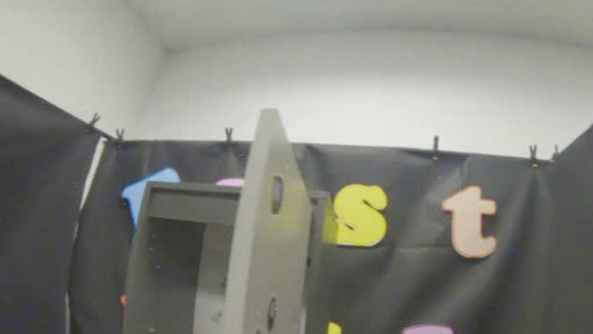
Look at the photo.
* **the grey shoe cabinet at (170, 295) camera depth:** 76.4 cm.
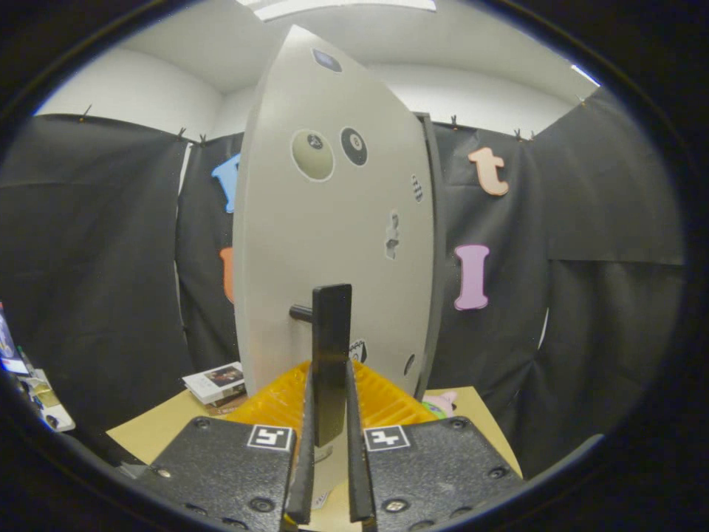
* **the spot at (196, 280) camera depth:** 95.5 cm.
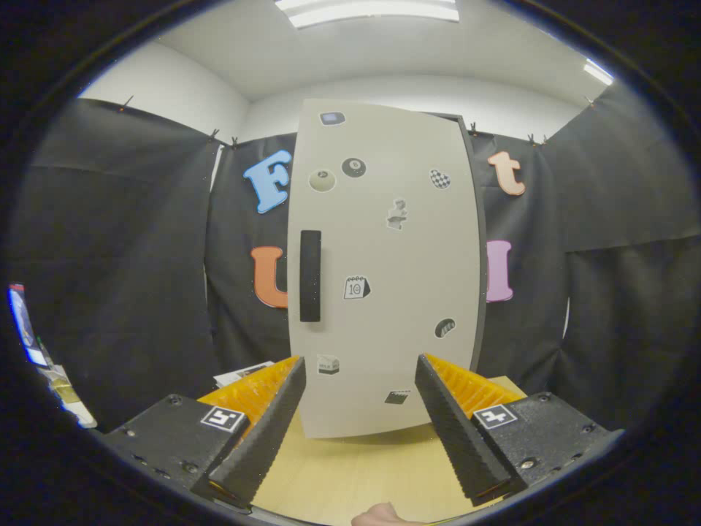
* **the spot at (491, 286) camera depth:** 86.7 cm.
